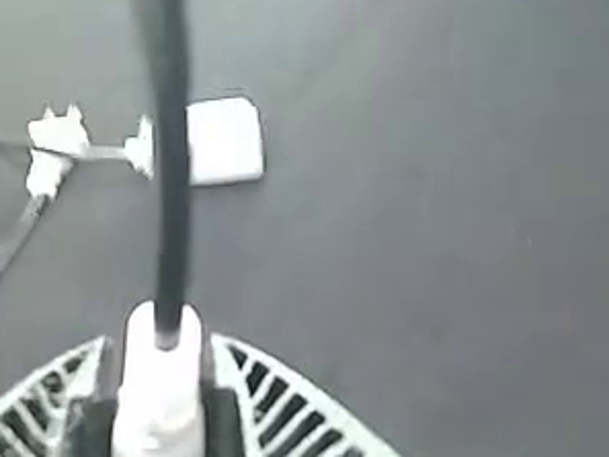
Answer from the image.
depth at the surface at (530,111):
39.7 centimetres
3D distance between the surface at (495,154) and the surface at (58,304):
18.4 centimetres
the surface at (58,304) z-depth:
36.1 centimetres
